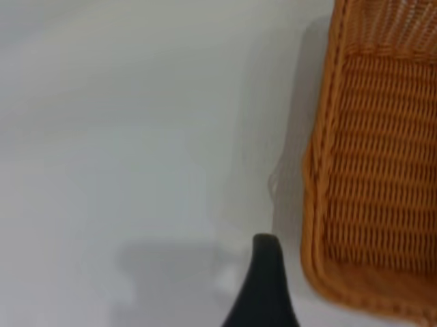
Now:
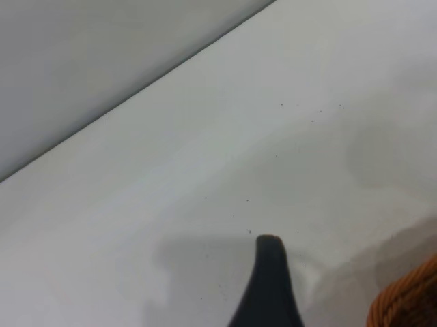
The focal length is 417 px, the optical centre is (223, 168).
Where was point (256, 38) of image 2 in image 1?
out of view
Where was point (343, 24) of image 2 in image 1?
out of view
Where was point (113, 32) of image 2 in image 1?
out of view
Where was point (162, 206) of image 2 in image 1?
[218, 38]
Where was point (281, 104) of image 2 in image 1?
out of view
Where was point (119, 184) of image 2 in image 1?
[189, 9]
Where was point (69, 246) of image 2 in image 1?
[134, 39]
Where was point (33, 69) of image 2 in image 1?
out of view
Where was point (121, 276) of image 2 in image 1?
[167, 76]
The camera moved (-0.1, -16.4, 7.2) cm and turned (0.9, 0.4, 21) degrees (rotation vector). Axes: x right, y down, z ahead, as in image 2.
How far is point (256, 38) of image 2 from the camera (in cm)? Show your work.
Match in image 1: out of view, so can't triangulate
Depth ≈ 45.3 cm
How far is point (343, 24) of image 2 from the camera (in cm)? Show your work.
Match in image 1: out of view, so can't triangulate
Depth ≈ 45.5 cm
